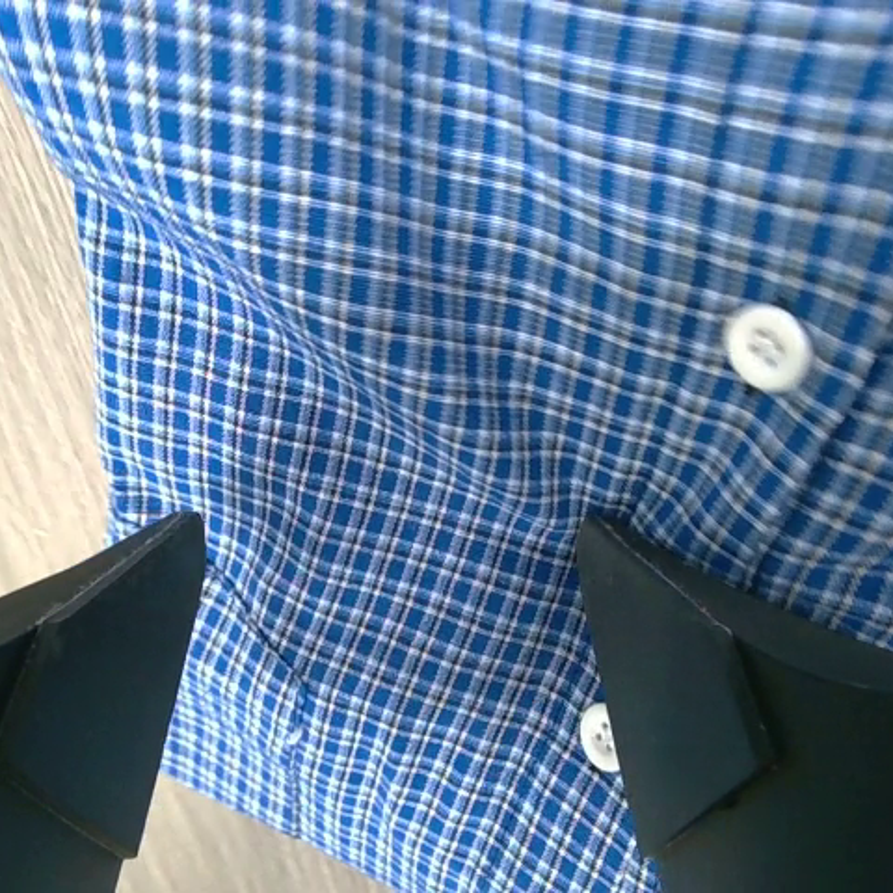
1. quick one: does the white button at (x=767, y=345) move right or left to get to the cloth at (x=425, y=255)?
left
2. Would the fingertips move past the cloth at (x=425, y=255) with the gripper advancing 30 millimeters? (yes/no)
Yes
